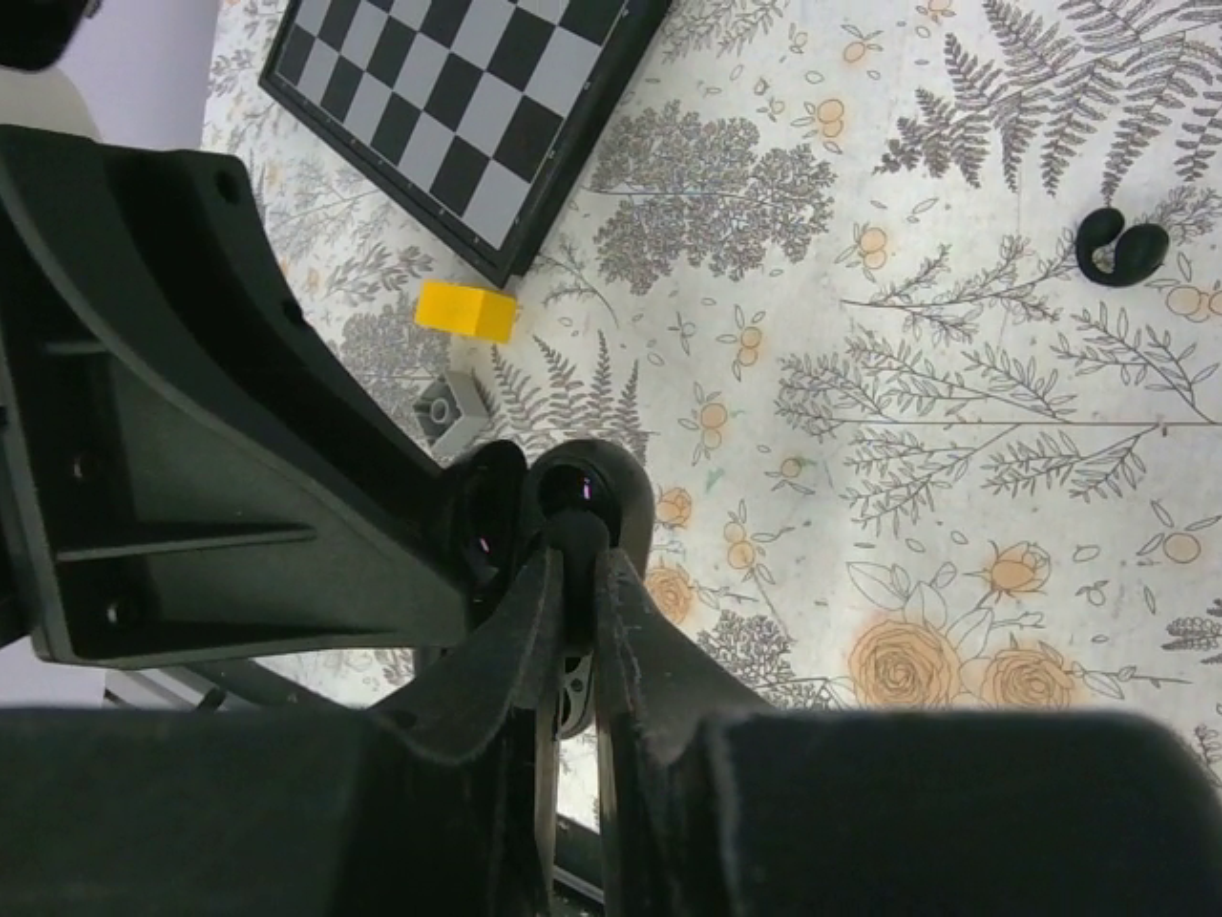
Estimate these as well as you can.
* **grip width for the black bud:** 1.8 cm
